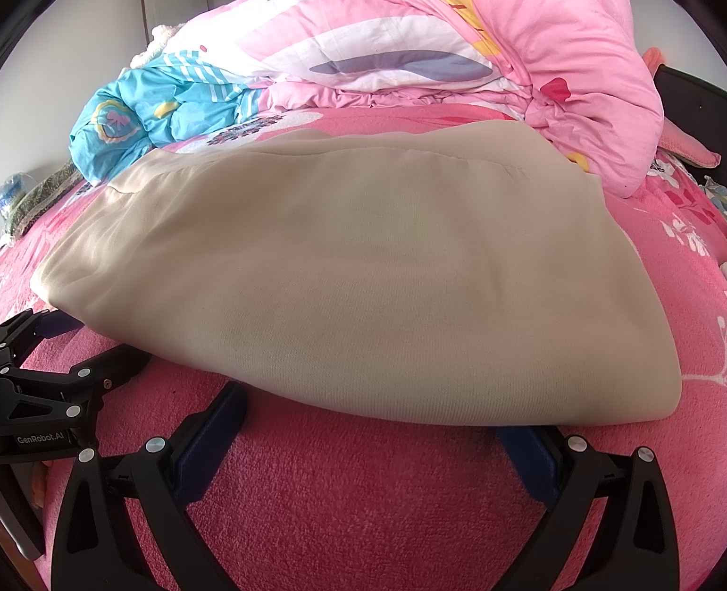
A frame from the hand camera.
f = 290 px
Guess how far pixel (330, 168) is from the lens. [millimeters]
147 mm
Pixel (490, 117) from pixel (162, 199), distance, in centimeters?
43.9 cm
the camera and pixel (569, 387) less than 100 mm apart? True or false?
True
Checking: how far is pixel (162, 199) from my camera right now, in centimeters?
16.4 cm
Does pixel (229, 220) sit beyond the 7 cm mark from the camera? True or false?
True
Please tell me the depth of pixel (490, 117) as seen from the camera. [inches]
13.9 in
